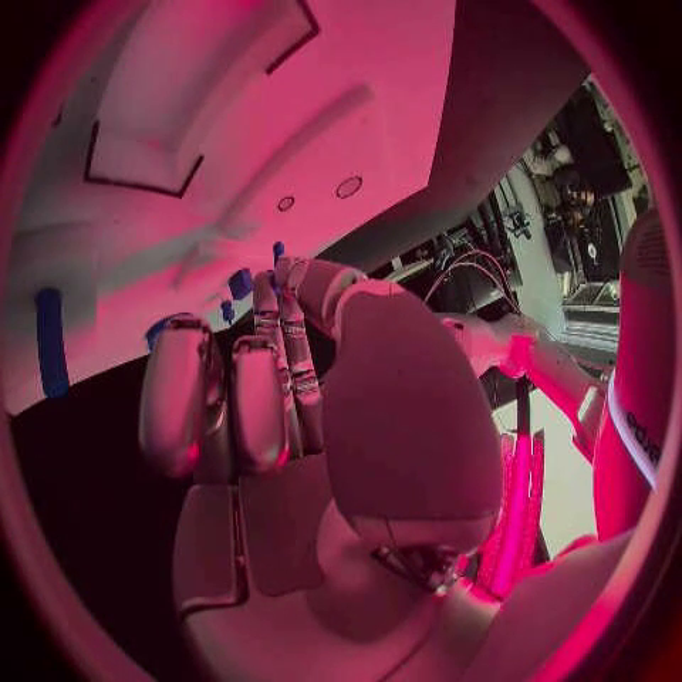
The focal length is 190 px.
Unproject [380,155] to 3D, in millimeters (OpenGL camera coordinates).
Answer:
(32, 107, -111)

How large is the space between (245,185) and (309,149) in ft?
0.124

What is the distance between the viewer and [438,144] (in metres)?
0.117

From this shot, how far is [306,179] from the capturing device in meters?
0.102

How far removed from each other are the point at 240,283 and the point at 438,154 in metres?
0.210

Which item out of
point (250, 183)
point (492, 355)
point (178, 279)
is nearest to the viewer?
point (250, 183)

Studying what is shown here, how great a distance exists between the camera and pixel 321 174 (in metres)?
0.104

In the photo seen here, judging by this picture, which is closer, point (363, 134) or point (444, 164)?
point (363, 134)

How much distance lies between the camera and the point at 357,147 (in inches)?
3.73

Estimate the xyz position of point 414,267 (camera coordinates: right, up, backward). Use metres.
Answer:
(0.632, 0.468, -1.415)

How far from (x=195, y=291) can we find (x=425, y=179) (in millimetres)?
258

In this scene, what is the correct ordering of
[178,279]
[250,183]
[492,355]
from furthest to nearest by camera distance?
[492,355] > [178,279] > [250,183]

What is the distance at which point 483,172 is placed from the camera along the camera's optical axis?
0.190m

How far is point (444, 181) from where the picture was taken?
18.9 cm

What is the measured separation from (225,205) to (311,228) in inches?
3.53

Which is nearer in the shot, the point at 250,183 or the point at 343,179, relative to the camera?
the point at 250,183

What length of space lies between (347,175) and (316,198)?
2.6 centimetres

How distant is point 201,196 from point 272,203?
46mm

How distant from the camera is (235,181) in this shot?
78 mm

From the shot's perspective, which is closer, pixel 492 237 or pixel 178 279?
pixel 178 279

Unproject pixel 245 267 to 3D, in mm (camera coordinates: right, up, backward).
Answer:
(-85, 55, -163)

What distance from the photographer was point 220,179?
72mm

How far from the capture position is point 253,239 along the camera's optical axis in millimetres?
132
